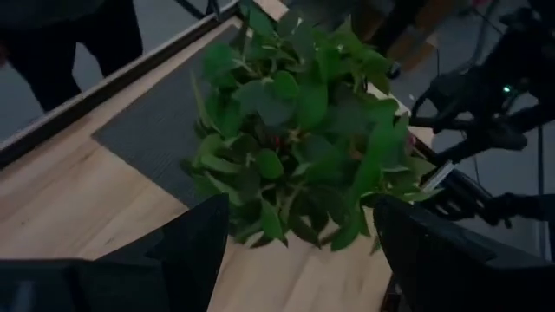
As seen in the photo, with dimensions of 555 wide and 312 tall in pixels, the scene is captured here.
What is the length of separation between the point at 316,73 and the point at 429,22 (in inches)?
97.54

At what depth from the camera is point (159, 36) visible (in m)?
1.790

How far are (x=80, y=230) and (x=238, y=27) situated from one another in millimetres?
635

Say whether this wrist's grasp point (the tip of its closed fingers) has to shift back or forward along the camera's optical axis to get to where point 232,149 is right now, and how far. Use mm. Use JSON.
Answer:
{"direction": "forward", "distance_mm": 87}

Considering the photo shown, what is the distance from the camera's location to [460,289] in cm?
6.4

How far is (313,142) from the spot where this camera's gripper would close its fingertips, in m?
0.103

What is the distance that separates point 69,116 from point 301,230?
522mm

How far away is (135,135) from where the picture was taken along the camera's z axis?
0.549m

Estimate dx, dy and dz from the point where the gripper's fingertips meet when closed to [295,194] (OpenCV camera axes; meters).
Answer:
(0.001, 0.007, 0.091)

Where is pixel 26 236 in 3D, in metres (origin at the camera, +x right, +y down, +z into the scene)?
(-0.387, 0.119, 0.424)

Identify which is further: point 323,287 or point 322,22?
point 322,22

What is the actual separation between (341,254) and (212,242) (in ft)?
1.956

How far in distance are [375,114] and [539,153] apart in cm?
398.6

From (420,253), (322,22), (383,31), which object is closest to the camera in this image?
(420,253)

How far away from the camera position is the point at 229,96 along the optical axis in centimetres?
22.5

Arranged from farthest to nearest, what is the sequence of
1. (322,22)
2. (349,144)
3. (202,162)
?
1. (322,22)
2. (349,144)
3. (202,162)

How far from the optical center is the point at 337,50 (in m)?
0.218

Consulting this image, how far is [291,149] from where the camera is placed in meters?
0.209

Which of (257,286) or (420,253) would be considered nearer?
(420,253)

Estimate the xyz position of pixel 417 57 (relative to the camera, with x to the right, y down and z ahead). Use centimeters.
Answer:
(125.5, -91.8, 253.3)

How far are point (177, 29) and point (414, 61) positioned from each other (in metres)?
2.062

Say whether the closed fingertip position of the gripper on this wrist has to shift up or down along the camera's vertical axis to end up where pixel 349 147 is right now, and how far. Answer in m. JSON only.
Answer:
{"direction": "up", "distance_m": 0.027}

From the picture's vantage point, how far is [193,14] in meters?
1.988

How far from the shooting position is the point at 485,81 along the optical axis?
1.410 ft

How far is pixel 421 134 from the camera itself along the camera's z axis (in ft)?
2.997

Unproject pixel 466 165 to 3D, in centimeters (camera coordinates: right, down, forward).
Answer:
(163.9, 5.7, 244.4)
